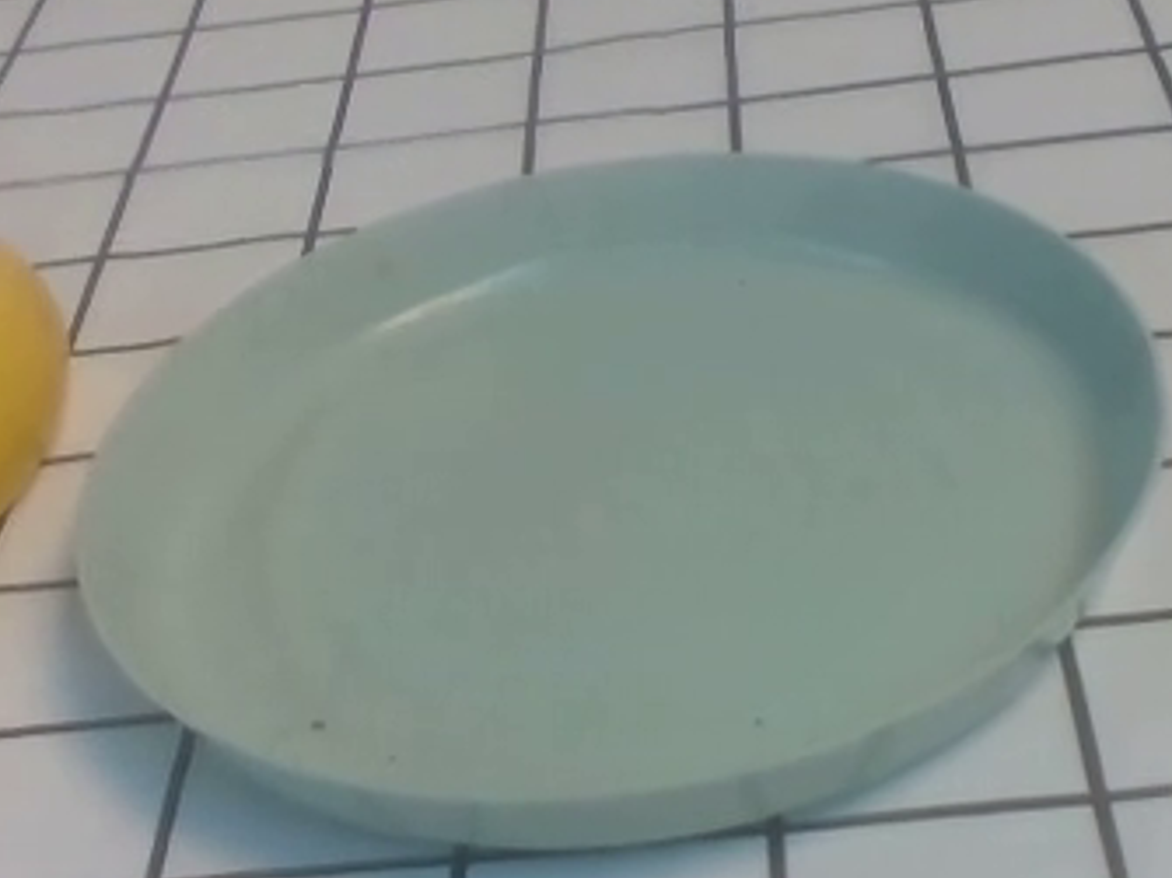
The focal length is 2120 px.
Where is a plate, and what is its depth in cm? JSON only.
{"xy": [634, 501], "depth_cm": 39.6}
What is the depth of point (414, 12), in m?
0.587
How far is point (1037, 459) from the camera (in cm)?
38.9
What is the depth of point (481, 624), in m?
0.375
